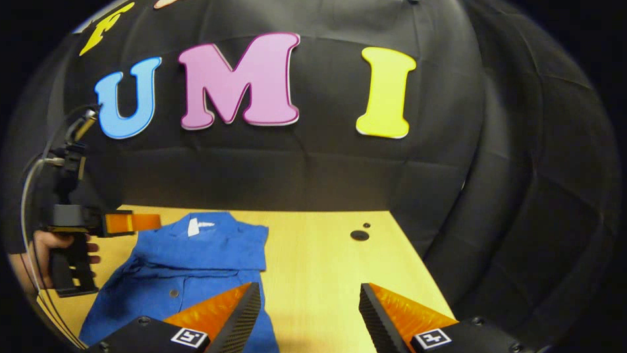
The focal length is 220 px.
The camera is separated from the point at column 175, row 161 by sixty centimetres.
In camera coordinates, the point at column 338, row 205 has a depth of seventy centimetres.
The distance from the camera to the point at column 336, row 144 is sixty centimetres.
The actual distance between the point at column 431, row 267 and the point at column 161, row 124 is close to one hundred nineteen centimetres.
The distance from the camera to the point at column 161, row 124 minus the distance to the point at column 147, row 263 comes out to nineteen centimetres.
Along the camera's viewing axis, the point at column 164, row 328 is five centimetres out.
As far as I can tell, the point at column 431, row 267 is seventy-one centimetres from the camera.
